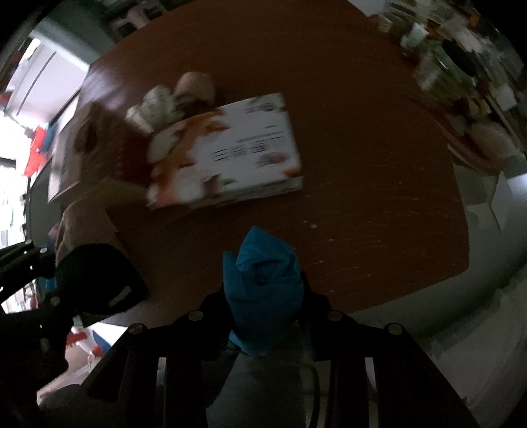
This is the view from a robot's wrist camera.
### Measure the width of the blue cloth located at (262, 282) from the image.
1.4 in

